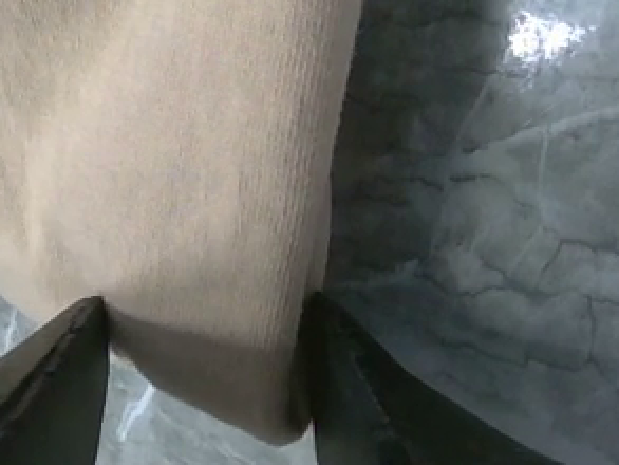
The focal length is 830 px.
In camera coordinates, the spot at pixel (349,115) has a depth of 0.131 meters.
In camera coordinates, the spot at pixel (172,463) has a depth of 0.208 meters.
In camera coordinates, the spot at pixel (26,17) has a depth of 0.122 meters.
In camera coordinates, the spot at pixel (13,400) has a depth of 0.094 meters.
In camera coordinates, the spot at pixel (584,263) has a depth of 0.116 meters.
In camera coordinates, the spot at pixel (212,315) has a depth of 0.124 meters.
